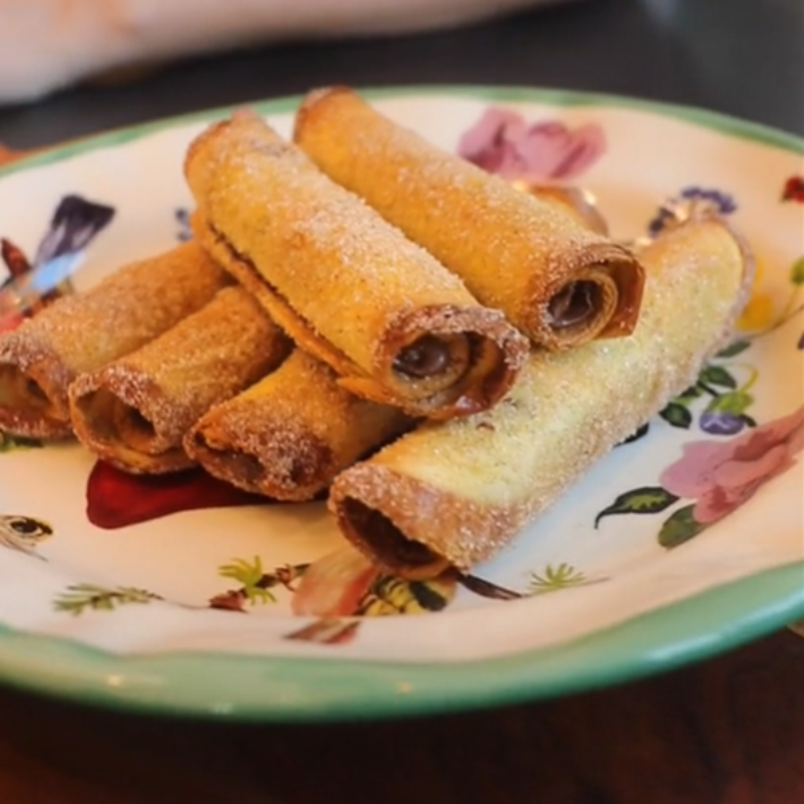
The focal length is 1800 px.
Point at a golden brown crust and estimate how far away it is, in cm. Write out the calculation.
Position in the image: (547, 420)
Edges: (366, 552), (752, 259)
Size in the image = sqrt((752 - 366)^2 + (552 - 259)^2) = 485 px
Real size: about 10.5 cm
Distance from the camera = focal length * real size / size in the image = 1800 * 10.5 / 485 = 39.0 cm
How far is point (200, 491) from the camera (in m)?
0.41
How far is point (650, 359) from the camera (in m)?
0.42
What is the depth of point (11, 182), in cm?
51.5
